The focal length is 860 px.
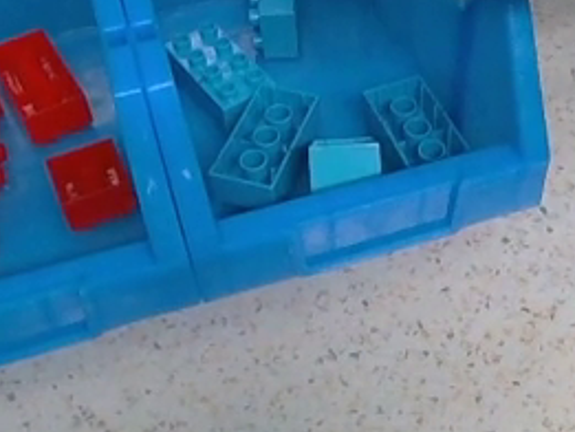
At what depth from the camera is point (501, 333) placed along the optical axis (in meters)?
0.36

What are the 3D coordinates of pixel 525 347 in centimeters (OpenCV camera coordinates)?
(10.1, 5.5, 35.6)

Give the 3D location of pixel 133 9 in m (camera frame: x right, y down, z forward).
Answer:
(-0.059, -0.080, 0.340)

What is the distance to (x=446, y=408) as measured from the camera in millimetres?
343

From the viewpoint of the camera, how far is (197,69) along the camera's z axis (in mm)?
451

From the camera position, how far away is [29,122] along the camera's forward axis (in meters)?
0.44

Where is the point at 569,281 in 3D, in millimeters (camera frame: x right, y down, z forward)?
(126, 29, 374)

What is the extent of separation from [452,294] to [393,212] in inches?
2.10

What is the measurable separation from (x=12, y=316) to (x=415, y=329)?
160 mm

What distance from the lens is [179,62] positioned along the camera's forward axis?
45.7cm

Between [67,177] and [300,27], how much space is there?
16.6 cm

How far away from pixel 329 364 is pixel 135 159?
117 millimetres

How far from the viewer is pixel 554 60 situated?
0.47 metres

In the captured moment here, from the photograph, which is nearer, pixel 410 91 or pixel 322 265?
pixel 322 265

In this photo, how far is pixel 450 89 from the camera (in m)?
0.41

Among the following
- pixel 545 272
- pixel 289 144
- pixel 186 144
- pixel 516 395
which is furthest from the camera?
pixel 289 144

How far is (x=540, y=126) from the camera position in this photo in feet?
1.13

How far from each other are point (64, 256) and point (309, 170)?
118 mm

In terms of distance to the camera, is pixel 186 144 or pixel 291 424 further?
pixel 291 424

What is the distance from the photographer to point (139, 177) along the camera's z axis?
32.0 cm

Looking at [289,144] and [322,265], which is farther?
[289,144]

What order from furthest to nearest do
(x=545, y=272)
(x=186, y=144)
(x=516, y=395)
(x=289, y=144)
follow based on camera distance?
(x=289, y=144)
(x=545, y=272)
(x=516, y=395)
(x=186, y=144)

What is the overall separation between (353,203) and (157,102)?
0.282 ft
